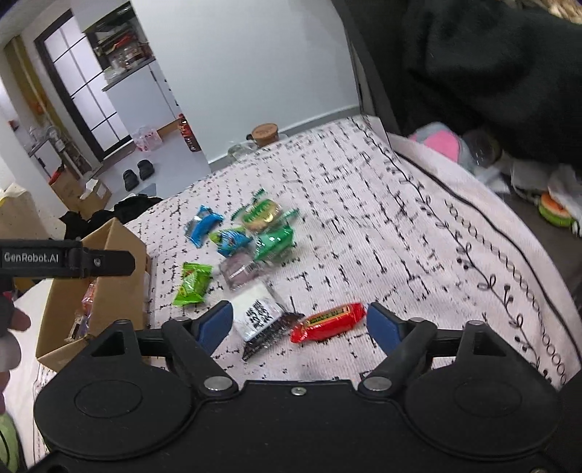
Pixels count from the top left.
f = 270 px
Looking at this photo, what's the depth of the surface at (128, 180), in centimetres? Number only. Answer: 165.3
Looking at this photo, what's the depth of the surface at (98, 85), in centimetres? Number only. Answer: 195.0
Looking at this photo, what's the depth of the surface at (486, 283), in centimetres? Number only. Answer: 20.1
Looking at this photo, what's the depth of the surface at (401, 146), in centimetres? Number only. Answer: 35.3
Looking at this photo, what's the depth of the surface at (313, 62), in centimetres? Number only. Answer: 118.5
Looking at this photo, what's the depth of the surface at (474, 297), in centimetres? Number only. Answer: 19.9
